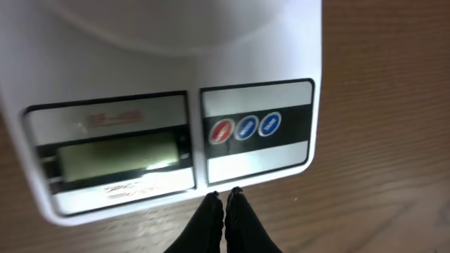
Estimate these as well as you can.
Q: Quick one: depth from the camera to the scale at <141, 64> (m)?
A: 0.100 meters
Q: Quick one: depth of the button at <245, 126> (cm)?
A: 12.6 centimeters
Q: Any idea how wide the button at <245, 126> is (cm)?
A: 1.1 centimeters
